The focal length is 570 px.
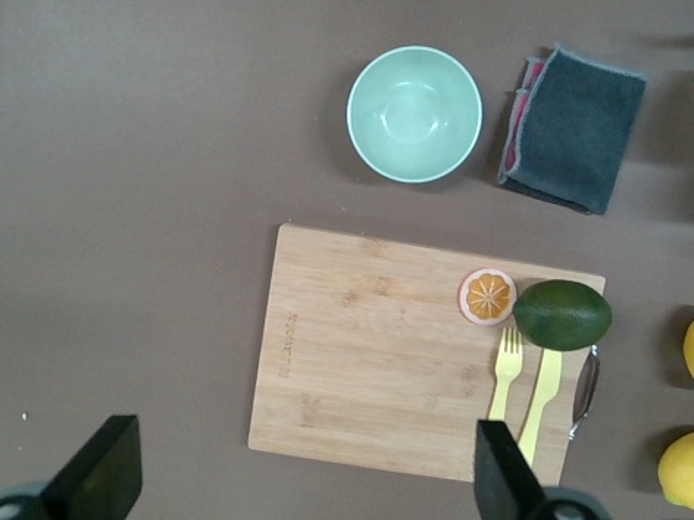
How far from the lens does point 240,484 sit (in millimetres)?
625

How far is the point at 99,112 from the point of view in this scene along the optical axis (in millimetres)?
554

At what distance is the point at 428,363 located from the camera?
0.583 metres

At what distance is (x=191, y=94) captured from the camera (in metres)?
0.550

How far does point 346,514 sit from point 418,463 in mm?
101

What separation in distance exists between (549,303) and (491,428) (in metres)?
0.406

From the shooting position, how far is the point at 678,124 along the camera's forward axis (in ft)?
1.807

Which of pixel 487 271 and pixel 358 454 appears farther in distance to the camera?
pixel 358 454

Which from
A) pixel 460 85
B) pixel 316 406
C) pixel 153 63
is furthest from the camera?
pixel 316 406

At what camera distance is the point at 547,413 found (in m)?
0.591

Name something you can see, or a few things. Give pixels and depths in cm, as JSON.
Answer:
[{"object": "cutting board", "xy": [375, 357], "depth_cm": 58.3}]

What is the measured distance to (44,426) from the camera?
0.615m

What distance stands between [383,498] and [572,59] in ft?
1.612

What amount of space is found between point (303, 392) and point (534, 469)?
0.254m

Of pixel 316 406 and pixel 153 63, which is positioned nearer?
pixel 153 63

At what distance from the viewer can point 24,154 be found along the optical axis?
563 mm

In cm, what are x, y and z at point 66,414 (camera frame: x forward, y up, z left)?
(61.2, -16.4, 29.7)

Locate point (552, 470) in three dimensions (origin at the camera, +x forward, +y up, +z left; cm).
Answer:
(60.5, -22.0, -21.5)
